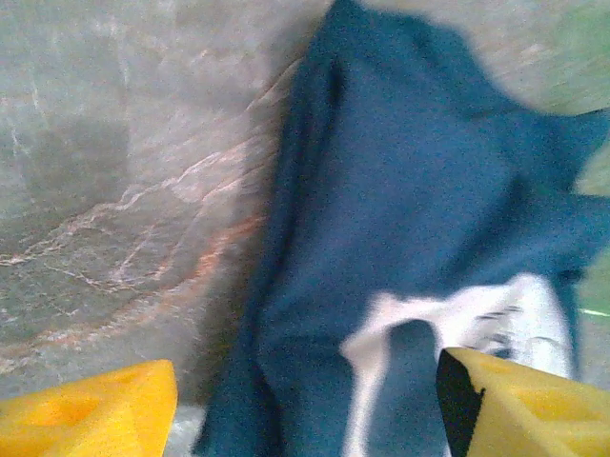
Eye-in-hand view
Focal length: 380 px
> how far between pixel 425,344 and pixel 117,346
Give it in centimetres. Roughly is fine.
12 centimeters
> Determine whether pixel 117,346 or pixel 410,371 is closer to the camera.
Pixel 117,346.
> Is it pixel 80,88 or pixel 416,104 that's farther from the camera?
Probably pixel 416,104.
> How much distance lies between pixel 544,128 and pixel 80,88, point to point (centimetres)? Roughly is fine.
They're about 24 centimeters apart.
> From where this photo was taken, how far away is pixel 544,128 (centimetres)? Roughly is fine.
About 22 centimeters from the camera.
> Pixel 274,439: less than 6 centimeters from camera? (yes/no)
no
